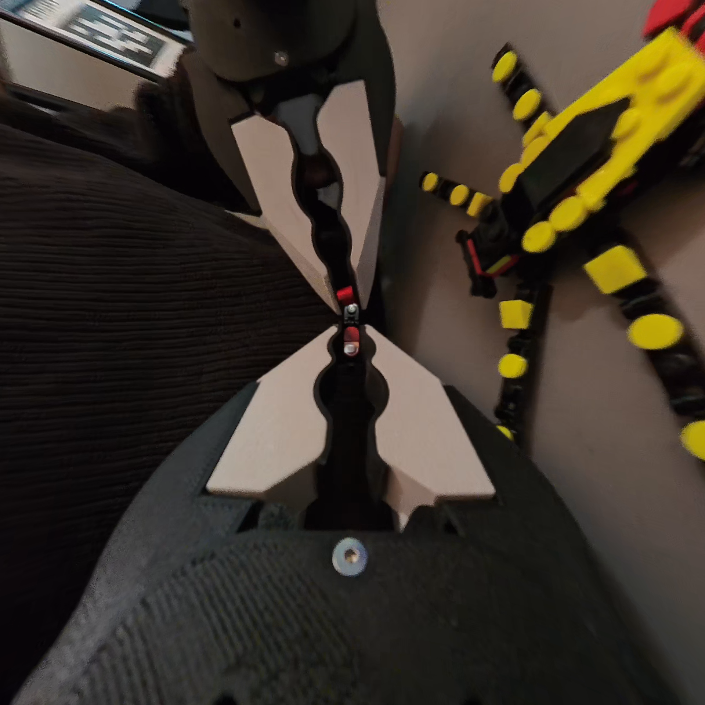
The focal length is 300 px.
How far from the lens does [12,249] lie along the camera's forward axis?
16.5 cm

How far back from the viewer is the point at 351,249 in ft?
0.492

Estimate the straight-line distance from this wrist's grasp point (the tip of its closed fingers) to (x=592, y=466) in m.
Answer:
0.107

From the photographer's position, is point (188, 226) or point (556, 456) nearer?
point (556, 456)

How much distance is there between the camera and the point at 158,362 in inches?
6.52

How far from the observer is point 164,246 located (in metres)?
0.191

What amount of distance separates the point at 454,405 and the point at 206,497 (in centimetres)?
6.7

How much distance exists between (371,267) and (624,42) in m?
0.106

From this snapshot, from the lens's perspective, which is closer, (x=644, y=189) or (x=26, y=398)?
(x=644, y=189)

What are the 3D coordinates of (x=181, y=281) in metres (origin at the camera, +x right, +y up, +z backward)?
(-0.106, 0.044, -0.184)

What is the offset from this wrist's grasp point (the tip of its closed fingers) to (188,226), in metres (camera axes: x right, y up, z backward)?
(-0.114, 0.074, -0.054)

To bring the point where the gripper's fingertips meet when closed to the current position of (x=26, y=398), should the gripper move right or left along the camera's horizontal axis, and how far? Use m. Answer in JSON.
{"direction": "left", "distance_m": 0.160}

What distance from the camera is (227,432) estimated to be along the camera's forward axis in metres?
0.077

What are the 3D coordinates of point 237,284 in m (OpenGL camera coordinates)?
(-0.074, 0.044, -0.190)

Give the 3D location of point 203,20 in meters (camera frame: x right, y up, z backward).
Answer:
(-0.063, 0.141, -0.125)

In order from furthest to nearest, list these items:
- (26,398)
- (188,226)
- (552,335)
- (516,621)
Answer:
(188,226), (26,398), (552,335), (516,621)

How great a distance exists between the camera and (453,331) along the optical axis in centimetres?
13.8

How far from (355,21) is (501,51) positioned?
0.062 m

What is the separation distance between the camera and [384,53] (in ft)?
0.422

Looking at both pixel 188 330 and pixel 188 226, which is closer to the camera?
pixel 188 330

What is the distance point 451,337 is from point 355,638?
0.118 meters

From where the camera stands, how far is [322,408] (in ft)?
0.286

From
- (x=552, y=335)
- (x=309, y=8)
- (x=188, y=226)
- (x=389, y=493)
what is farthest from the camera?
(x=188, y=226)

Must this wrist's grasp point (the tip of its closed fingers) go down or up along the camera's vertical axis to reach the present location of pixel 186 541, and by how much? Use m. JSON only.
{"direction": "down", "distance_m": 0.050}

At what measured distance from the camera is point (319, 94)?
0.145m

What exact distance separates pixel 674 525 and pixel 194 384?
19.0cm

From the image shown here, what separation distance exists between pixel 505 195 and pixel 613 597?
116 millimetres
